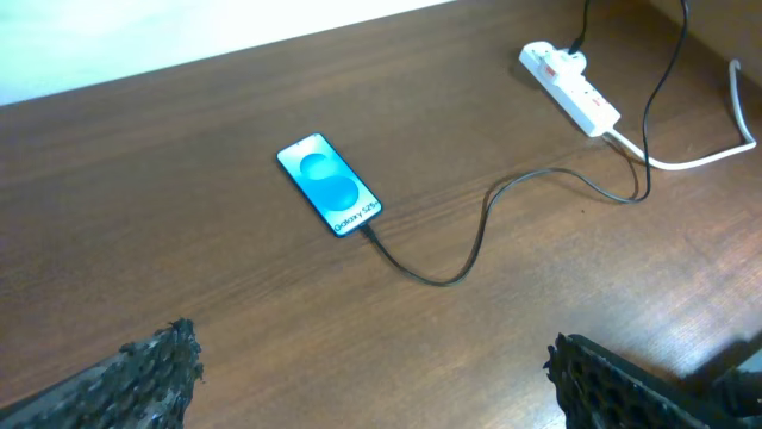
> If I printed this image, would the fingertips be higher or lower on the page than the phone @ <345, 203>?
lower
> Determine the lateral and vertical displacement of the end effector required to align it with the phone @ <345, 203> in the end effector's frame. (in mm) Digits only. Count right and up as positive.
(-48, -140)
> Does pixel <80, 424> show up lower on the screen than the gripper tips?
yes
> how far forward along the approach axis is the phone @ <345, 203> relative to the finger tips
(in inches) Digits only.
15.7
